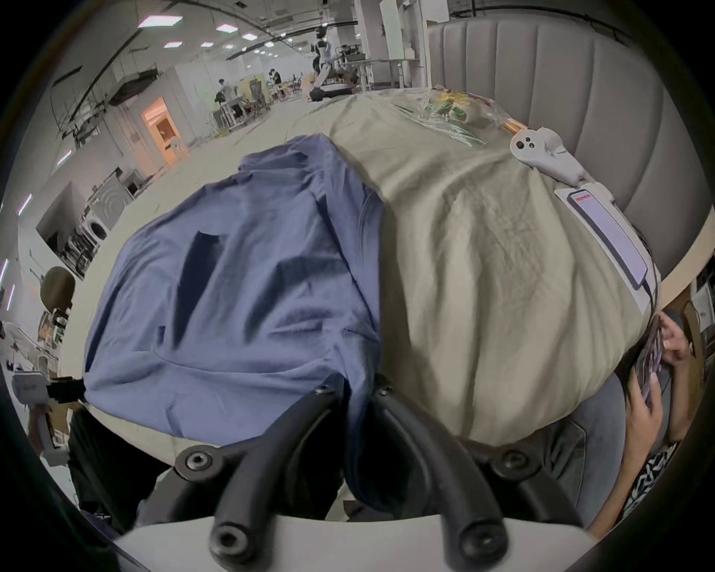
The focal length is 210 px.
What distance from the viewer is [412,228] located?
175mm

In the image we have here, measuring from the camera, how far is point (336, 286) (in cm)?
15.0

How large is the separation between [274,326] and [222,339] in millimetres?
50

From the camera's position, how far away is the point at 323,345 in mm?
128

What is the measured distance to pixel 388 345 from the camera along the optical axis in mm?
132

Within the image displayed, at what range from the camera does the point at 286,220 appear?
0.198 meters

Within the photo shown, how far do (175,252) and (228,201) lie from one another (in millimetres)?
103

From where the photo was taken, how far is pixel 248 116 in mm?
3699

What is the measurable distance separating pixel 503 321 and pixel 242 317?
0.633 feet

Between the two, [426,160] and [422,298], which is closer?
[422,298]

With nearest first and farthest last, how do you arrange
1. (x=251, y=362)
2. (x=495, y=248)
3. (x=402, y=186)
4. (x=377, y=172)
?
(x=251, y=362) → (x=495, y=248) → (x=402, y=186) → (x=377, y=172)

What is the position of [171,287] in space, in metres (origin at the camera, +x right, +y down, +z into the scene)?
(-0.208, 0.002, 0.175)

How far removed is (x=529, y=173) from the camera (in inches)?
8.21

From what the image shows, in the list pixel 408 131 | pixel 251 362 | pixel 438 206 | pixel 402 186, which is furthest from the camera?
pixel 408 131

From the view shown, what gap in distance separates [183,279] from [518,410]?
0.310 m

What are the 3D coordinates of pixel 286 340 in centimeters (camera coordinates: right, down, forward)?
(-4.8, 3.6, 13.4)

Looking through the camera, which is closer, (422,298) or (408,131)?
(422,298)

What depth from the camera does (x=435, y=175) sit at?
0.218 metres

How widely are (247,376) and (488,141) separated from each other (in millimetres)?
466

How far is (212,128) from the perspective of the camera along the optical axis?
3.985 m

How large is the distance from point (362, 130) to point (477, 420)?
1.487 feet

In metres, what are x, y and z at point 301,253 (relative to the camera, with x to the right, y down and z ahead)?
(-0.044, -0.026, 0.159)

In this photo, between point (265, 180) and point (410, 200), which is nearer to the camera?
point (410, 200)
